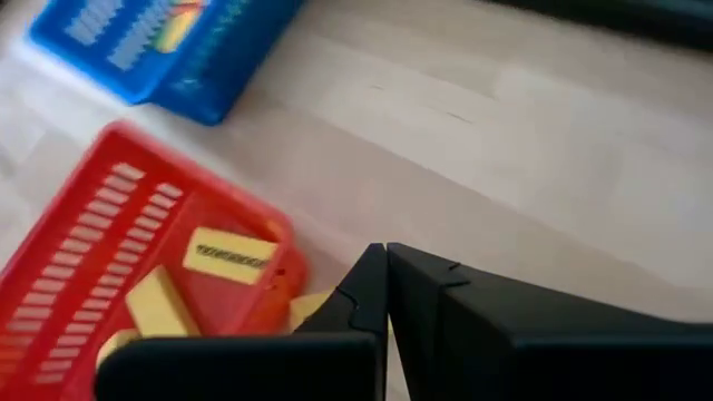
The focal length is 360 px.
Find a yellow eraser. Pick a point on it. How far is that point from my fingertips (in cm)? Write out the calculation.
Where the fingertips would meet: at (390, 259), depth ≈ 10.9 cm
Yellow eraser: at (226, 255), depth ≈ 18.0 cm
Ahead = object depth − fingertip depth = 18.0 − 10.9 = 7.1 cm
Right of the fingertips ≈ -7.4 cm
Down from the fingertips ≈ 1.0 cm
Total distance = √(ahead² + right² + down²) = √(7.1² + (-7.4)² + 1.0²) = 10.3 cm
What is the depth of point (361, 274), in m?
0.081
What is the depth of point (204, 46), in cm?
17.6
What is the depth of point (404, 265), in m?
0.085
